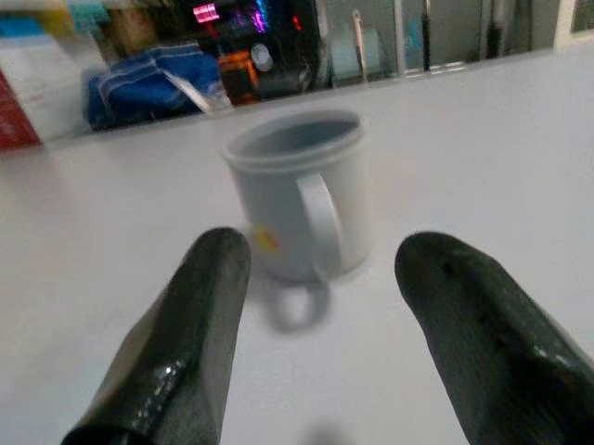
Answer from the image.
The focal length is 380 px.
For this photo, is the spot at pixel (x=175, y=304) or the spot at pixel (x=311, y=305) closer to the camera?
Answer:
The spot at pixel (x=175, y=304)
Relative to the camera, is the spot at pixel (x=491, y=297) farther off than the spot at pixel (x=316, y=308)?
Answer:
No
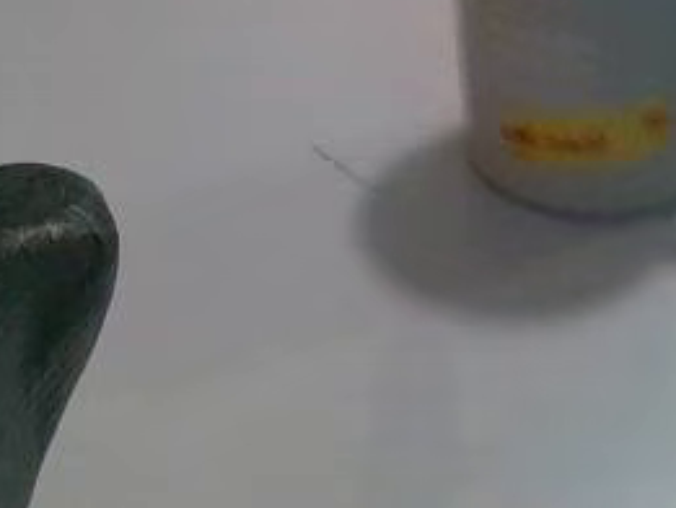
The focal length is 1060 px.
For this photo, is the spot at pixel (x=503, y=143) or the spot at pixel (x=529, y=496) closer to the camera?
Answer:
The spot at pixel (x=529, y=496)
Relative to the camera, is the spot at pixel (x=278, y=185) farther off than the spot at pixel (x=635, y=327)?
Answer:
Yes
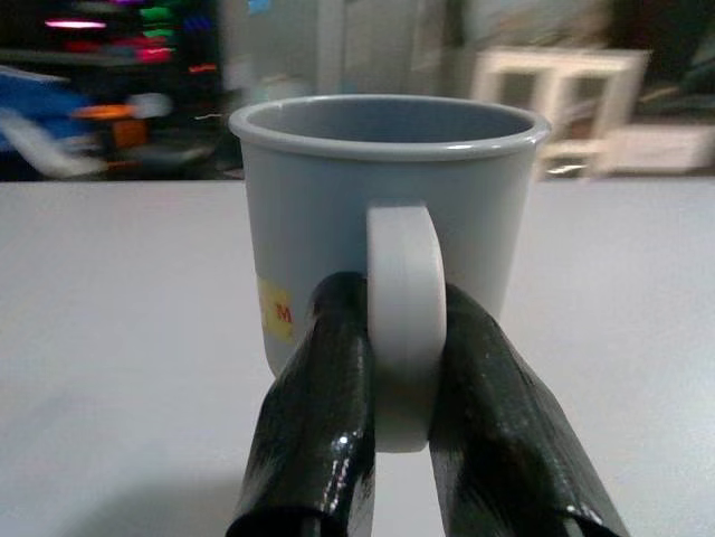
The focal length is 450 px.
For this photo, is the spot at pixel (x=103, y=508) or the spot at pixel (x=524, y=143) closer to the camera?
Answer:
The spot at pixel (x=524, y=143)
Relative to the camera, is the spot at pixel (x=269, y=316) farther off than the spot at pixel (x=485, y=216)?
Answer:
Yes
